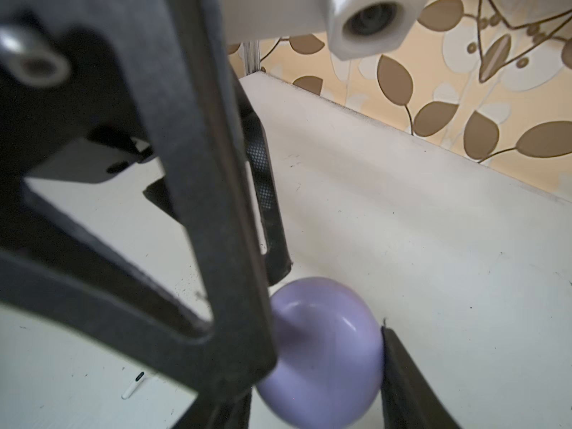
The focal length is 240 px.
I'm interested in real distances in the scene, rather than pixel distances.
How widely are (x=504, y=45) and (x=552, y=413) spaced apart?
52.1cm

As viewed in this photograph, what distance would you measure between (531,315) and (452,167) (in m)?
0.293

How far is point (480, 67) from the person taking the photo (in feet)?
1.374

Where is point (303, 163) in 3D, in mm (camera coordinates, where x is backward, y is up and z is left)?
(-457, 92, -37)

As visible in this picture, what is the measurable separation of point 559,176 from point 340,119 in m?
0.471

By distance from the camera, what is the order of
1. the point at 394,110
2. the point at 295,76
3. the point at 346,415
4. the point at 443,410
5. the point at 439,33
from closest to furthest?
the point at 443,410 → the point at 346,415 → the point at 439,33 → the point at 394,110 → the point at 295,76

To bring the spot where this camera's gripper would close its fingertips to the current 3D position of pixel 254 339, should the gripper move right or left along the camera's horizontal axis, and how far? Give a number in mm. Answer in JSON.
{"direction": "left", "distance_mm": 17}

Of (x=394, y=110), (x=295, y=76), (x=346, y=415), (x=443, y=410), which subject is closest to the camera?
(x=443, y=410)

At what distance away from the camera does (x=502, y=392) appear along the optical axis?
0.762 ft

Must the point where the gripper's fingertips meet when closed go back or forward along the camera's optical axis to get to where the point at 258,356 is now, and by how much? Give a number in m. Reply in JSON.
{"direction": "back", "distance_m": 0.042}

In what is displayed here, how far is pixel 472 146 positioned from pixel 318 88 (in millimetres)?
415

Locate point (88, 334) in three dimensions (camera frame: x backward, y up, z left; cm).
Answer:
(-5.0, -2.1, 3.6)

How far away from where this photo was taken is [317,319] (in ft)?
0.267

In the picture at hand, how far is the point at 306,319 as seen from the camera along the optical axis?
3.24 inches

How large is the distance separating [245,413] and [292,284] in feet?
0.143

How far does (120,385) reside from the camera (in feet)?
0.810

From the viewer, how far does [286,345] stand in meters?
0.083

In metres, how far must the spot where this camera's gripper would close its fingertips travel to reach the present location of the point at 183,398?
0.209

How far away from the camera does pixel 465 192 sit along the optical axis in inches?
16.55

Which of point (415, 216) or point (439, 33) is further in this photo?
point (439, 33)

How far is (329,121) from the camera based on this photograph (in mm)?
558

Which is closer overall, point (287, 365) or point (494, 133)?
point (287, 365)

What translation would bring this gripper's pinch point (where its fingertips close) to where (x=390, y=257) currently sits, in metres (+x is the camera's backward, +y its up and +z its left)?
(-0.237, -0.010, -0.141)

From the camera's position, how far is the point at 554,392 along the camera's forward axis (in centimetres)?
23.0

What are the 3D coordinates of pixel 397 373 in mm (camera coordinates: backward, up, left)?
(-68, -43, -33)

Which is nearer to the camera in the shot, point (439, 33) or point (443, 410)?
point (443, 410)

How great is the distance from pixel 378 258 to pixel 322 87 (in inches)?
20.01
